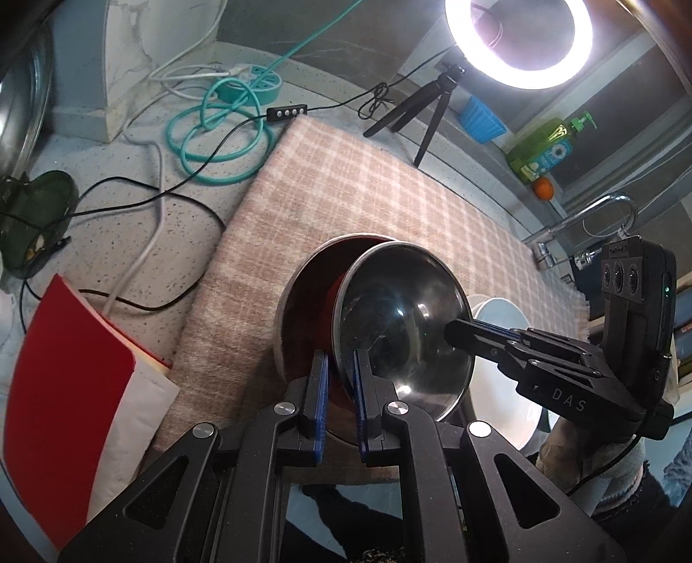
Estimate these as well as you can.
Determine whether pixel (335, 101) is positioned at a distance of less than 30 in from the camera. Yes.
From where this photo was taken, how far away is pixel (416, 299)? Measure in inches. Approximately 7.0 in.
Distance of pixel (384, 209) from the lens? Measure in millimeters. Approximately 305 mm.
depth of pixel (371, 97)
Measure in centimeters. Approximately 41.0 cm.
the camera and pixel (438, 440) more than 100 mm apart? No.
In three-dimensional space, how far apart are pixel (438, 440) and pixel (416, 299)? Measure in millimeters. Approximately 124 mm.
